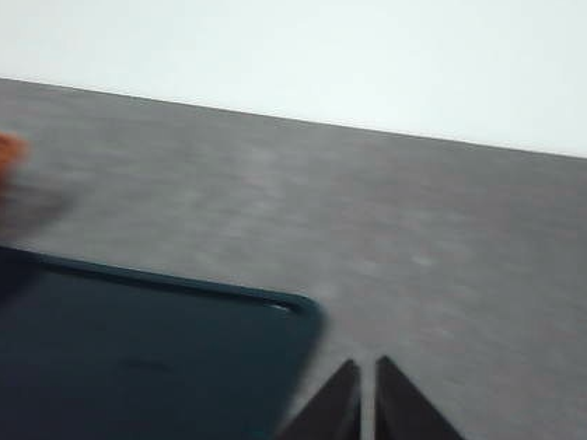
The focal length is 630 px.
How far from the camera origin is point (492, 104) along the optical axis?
2.235 ft

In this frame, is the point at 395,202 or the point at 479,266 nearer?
the point at 479,266

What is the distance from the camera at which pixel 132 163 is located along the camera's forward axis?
2.083 feet

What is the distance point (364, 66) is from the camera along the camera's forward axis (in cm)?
70.5

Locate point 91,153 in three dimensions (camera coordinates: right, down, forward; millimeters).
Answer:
(-197, -66, 653)

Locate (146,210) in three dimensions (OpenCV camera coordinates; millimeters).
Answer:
(-122, -8, 549)

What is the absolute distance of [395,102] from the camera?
28.08 inches

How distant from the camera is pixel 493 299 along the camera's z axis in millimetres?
441

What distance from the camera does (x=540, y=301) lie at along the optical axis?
43.8 cm

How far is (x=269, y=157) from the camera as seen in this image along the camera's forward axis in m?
0.659

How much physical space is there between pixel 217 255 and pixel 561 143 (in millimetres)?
417

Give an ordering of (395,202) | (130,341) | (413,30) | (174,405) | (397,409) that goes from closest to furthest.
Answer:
(397,409), (174,405), (130,341), (395,202), (413,30)

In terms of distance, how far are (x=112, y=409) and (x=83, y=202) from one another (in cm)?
25.7

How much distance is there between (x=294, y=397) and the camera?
1.167 feet

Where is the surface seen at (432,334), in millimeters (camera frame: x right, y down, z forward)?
(90, 75, 405)

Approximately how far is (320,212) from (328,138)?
0.183m

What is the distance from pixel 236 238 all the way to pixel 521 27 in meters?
0.376

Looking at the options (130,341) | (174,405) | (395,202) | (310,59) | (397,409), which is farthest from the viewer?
(310,59)

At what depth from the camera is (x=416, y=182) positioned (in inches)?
24.12

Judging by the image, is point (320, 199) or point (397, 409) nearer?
point (397, 409)

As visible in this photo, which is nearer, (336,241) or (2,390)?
(2,390)

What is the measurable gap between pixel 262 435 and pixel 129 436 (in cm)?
6.6

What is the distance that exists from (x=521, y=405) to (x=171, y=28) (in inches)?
23.07
